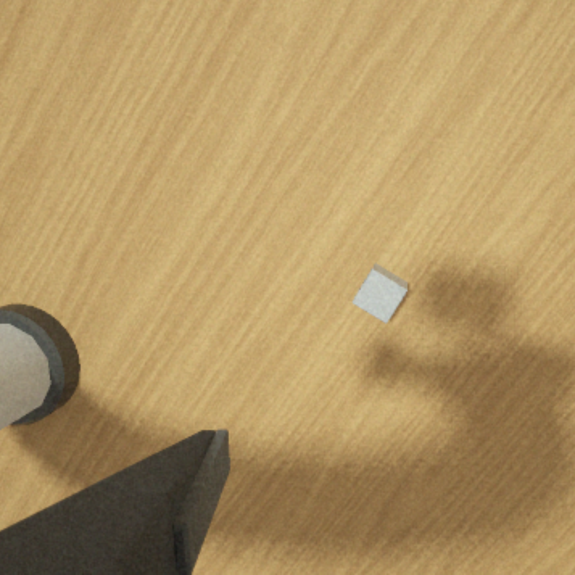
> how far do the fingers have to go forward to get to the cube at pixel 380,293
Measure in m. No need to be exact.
0.21 m forward.
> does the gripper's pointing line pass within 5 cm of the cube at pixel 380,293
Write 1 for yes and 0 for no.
1
